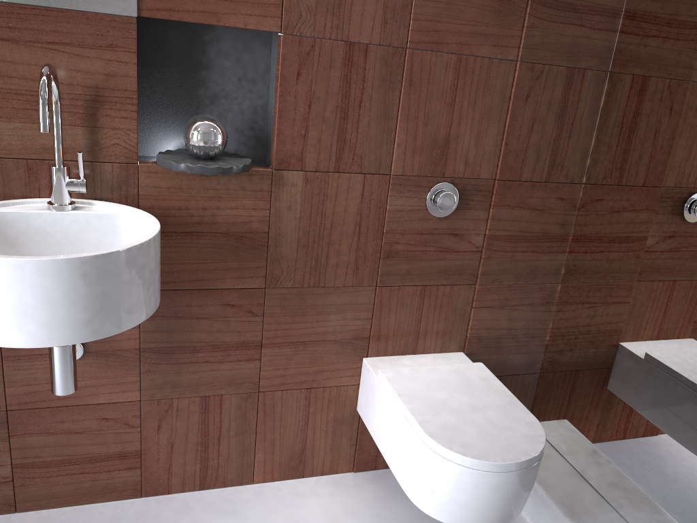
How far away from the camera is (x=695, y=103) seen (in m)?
1.42

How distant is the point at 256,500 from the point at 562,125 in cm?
138

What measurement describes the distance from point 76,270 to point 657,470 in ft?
4.73

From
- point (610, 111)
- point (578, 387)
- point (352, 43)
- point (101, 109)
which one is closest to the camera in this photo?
point (101, 109)

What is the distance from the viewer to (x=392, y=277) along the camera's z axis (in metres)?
1.70

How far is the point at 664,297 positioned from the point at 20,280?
1.43m

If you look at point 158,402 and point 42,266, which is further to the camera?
point 158,402

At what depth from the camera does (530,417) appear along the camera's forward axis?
1509mm

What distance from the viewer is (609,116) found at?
1.68m

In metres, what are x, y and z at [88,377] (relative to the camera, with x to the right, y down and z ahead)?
(-0.66, 0.30, 1.54)

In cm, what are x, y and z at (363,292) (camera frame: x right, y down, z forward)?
(4, 9, 170)

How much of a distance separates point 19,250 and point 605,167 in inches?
59.4

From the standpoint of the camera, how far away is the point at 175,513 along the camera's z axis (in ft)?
5.47

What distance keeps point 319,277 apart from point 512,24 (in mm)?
828

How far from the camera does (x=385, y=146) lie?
1.57 meters

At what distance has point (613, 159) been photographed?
1.67 meters

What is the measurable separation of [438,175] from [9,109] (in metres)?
1.03

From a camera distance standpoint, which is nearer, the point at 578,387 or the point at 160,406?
the point at 160,406

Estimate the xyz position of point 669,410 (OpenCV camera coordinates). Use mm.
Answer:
(795, 368, 1495)

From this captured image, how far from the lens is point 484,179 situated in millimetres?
1687

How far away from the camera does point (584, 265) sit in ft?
5.85

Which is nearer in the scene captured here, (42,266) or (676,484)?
(42,266)

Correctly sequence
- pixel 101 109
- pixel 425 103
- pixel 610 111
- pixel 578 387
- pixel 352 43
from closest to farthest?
pixel 101 109, pixel 352 43, pixel 425 103, pixel 610 111, pixel 578 387
